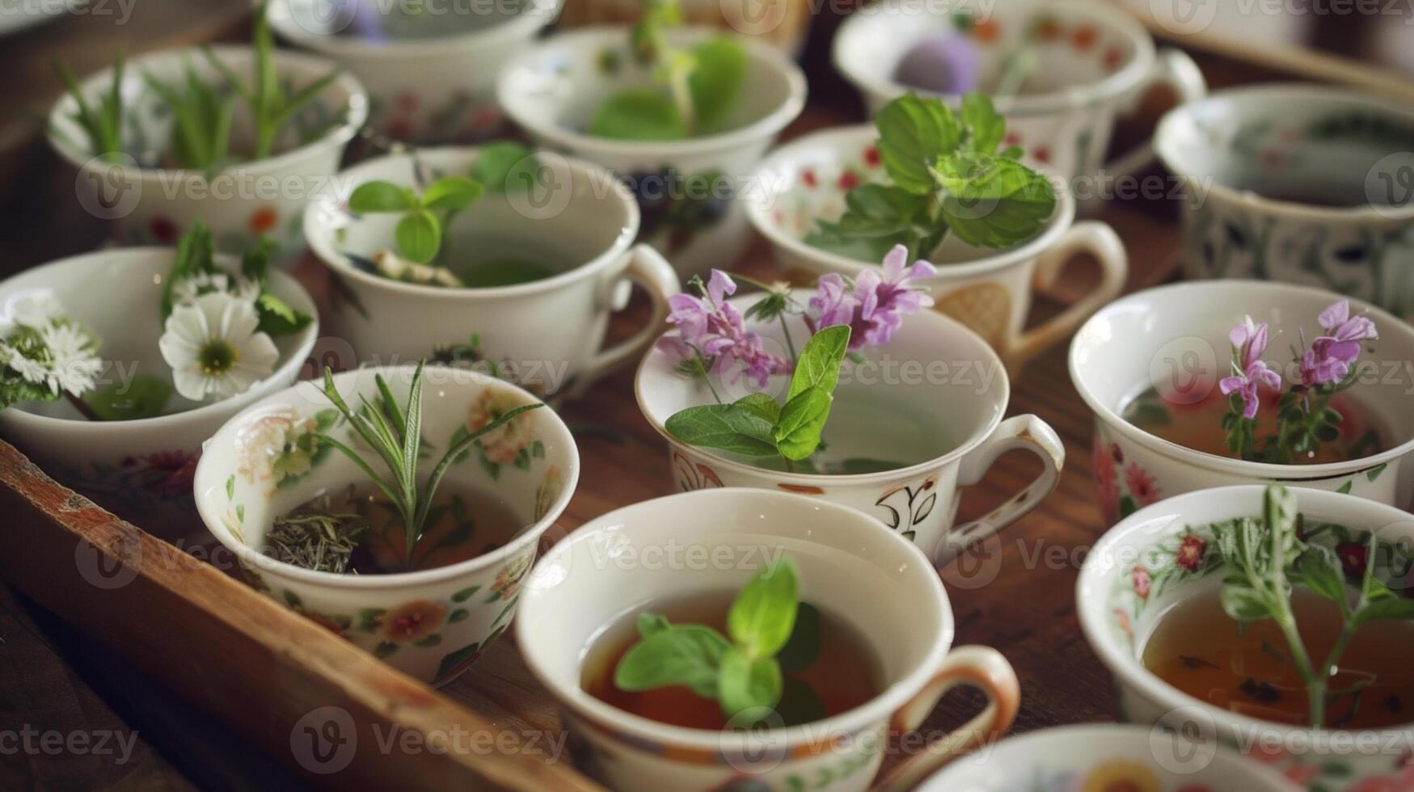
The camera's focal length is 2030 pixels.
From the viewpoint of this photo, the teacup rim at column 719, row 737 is 40.1 cm away.
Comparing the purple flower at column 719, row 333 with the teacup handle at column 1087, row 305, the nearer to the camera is the purple flower.
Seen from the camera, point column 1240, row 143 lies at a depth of 62.3 cm.
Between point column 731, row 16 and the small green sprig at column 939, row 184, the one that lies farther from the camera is point column 731, row 16.
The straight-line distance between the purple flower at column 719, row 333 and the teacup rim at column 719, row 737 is 12.6 cm.
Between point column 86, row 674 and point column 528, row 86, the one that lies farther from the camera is point column 528, row 86.
